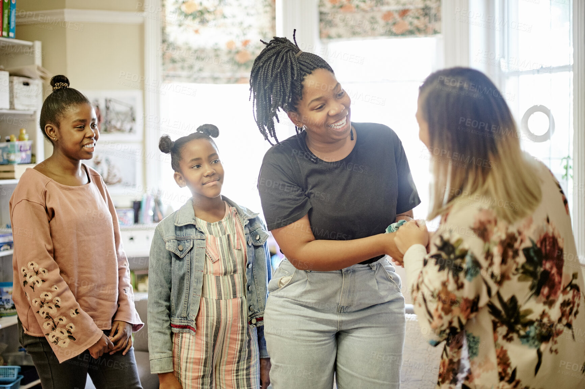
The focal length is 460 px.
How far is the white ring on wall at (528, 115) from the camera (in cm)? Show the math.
Opposite edges: (537, 104), (537, 142)
Actual span ≈ 18.7 cm
Apparent span = 142 − 104 = 38 px
Depth = focal length × actual span / apparent span = 460 × 18.7 / 38 = 226.4 cm
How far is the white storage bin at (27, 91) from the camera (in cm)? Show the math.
Opposite edges: (25, 77), (26, 110)
Actual span ≈ 20.1 cm
Apparent span = √((26 − 25)² + (110 − 77)²) = 33 px
Depth = focal length × actual span / apparent span = 460 × 20.1 / 33 = 280.2 cm
